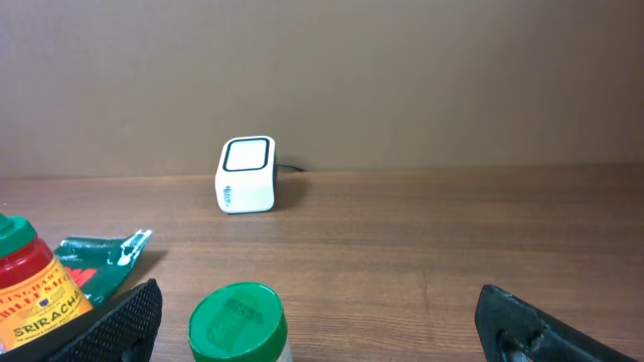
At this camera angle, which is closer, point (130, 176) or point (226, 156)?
point (226, 156)

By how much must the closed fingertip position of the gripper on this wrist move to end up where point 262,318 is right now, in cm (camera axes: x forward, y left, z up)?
(12.5, 3.8, -5.9)

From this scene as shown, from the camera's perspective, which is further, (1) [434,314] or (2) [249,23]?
(2) [249,23]

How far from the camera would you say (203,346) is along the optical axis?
0.203m

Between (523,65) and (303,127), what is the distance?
38.2 centimetres

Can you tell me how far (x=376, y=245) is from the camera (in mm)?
418

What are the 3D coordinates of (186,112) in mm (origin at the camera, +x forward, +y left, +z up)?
(621, 252, 129)

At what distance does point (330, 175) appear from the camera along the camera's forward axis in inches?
24.49

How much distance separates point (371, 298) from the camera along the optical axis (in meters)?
0.339

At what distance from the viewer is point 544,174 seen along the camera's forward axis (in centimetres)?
56.3

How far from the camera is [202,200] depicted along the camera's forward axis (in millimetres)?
569

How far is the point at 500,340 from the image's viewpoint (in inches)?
3.25

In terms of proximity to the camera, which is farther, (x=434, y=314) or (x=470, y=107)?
(x=470, y=107)

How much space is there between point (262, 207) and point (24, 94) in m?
0.552

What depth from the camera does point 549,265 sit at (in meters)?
0.362

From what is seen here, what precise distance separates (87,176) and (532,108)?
89.6 centimetres

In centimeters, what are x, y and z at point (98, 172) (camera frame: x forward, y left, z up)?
(70.3, 48.0, 1.6)

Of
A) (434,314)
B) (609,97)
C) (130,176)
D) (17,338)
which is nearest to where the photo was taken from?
(17,338)

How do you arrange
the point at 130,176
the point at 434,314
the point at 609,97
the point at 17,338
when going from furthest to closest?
the point at 130,176 → the point at 609,97 → the point at 434,314 → the point at 17,338

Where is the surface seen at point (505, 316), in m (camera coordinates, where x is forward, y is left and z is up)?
(0.080, -0.046, -0.034)

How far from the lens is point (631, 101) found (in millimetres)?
532

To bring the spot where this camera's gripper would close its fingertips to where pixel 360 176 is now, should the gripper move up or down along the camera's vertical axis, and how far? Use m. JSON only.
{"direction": "up", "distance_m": 0.041}

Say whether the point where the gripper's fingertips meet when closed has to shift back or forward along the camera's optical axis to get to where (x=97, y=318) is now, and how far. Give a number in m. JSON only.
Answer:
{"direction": "back", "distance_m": 0.025}

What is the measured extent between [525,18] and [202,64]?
20.99 inches

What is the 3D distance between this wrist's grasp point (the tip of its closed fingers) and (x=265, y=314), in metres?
0.144

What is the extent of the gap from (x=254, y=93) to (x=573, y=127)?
22.18 inches

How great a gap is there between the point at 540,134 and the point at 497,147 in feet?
0.240
